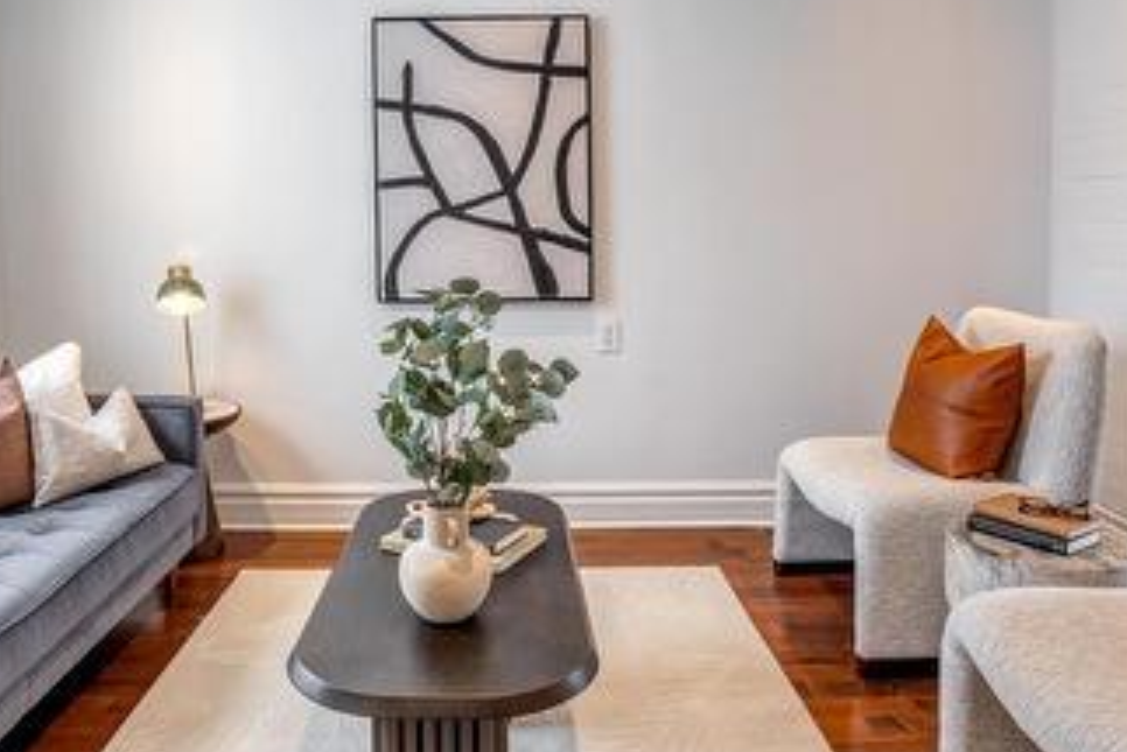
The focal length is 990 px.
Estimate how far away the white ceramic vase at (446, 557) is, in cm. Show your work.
Edges: (446, 506), (446, 625)
True size ≈ 21.7 cm
Size in the image = 625 - 506 = 119 px
Distance from the camera = focal length * true size / size in the image = 990 * 21.7 / 119 = 180.5 cm
